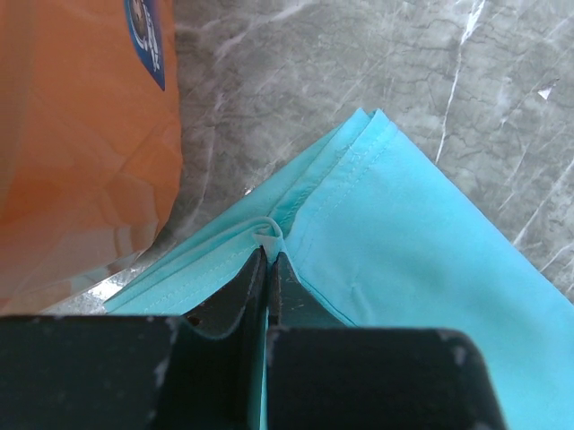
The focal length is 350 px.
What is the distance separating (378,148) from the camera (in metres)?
0.198

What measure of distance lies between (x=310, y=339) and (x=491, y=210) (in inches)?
8.25

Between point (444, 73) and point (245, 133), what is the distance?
0.400 feet

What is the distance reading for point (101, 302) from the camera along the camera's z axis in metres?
0.197

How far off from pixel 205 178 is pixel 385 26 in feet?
0.449

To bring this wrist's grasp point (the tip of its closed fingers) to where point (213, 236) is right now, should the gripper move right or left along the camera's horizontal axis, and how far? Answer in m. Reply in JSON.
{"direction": "left", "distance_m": 0.034}

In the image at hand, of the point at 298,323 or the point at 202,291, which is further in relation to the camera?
the point at 202,291

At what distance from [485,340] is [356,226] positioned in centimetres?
10.1

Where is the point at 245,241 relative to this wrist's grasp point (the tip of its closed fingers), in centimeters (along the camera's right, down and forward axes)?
(-1.6, -0.4, 4.3)

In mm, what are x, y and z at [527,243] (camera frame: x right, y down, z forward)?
(143, 15, 205)

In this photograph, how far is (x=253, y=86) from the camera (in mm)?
201

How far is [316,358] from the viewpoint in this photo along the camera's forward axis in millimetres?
32

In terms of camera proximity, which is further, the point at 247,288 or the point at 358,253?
the point at 358,253

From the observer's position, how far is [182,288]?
0.192 meters

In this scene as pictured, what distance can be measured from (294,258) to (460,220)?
0.098 metres

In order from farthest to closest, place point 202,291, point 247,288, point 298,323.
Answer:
1. point 202,291
2. point 247,288
3. point 298,323

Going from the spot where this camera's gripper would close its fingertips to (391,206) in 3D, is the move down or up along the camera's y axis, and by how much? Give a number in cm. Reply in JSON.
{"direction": "up", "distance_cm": 2.4}

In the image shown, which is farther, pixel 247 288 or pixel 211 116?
pixel 211 116

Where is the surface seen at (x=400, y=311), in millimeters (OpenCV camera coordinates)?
(66, 54, 201)

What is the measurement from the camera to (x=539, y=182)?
8.10 inches

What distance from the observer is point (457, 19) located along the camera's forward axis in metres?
0.205

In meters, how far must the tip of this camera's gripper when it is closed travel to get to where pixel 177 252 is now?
0.071

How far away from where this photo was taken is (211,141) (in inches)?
7.86

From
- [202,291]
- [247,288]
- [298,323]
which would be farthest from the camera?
[202,291]

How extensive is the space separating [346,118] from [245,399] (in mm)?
169

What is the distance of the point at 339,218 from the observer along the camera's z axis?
0.651 feet

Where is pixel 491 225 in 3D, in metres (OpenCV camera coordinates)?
(0.120, 0.005, 0.203)
